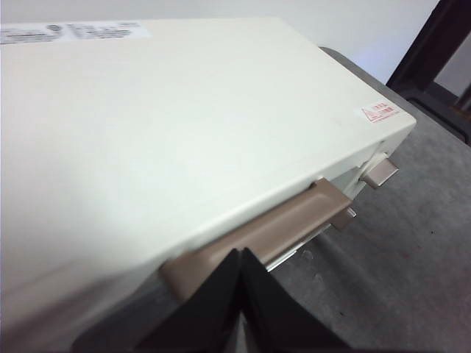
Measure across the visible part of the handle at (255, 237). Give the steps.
Real size ≈ 2.6 cm
Opposite edges: (248, 222), (269, 263)
Apparent size = sqrt((269 - 248)^2 + (263 - 222)^2) = 46 px
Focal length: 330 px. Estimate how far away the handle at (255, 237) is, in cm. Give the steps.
Depth = focal length * real size / apparent size = 330 * 2.6 / 46 = 18.7 cm
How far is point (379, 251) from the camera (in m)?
0.48
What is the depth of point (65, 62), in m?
0.22
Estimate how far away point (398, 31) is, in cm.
120.0
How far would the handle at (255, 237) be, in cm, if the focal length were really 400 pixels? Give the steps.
Depth = focal length * real size / apparent size = 400 * 2.6 / 46 = 22.6 cm
